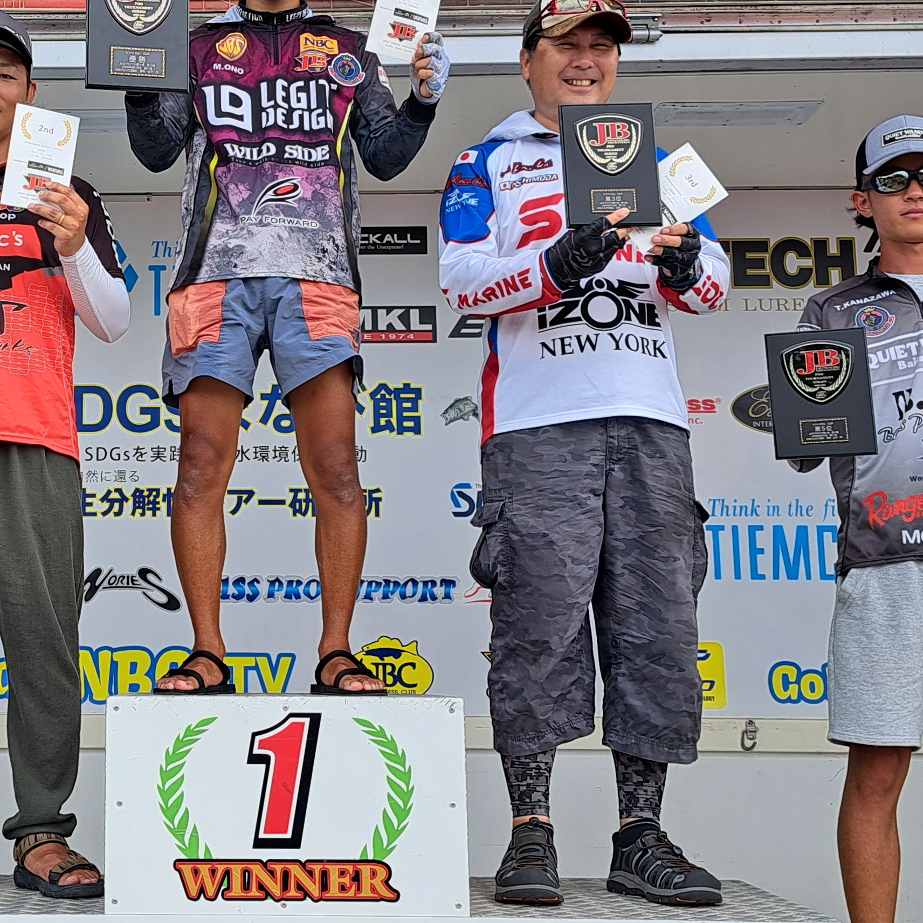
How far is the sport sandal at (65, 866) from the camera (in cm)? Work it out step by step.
Opposite edges: (11, 877), (103, 877)
Real size ~ 17.0 cm
Apparent size = 103 - 11 = 92 px
Focal length ~ 1730 px
Depth = focal length * real size / apparent size = 1730 * 17.0 / 92 = 319.7 cm
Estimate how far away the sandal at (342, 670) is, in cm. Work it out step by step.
Opposite edges: (310, 692), (388, 692)
Real size ~ 14.9 cm
Apparent size = 388 - 310 = 78 px
Depth = focal length * real size / apparent size = 1730 * 14.9 / 78 = 330.5 cm
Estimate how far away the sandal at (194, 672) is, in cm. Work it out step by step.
Opposite edges: (154, 688), (236, 687)
Real size ~ 15.7 cm
Apparent size = sqrt((236 - 154)**2 + (688 - 687)**2) = 82 px
Depth = focal length * real size / apparent size = 1730 * 15.7 / 82 = 331.2 cm
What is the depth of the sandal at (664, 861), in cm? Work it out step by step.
Opposite edges: (605, 884), (720, 884)
Real size ~ 21.4 cm
Apparent size = 720 - 605 = 115 px
Depth = focal length * real size / apparent size = 1730 * 21.4 / 115 = 321.9 cm
